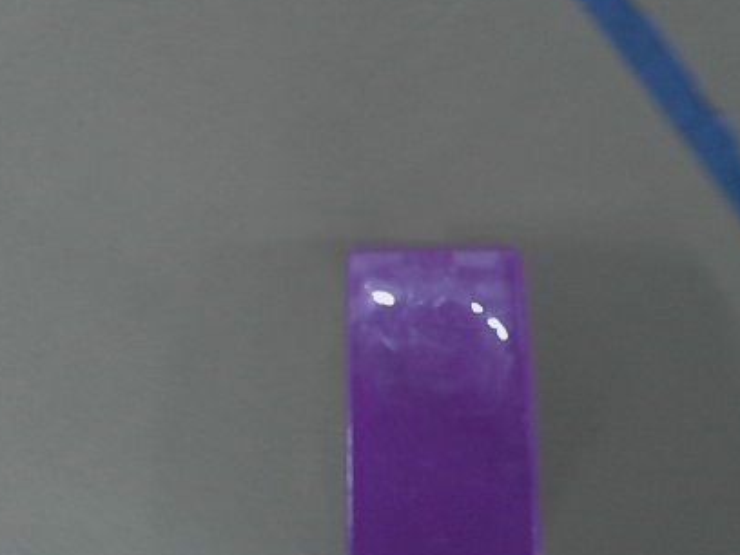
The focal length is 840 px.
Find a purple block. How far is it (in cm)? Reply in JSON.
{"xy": [441, 448], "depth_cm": 13.6}
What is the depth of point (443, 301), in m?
0.14
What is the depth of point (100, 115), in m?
0.18
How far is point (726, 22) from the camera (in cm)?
17.3
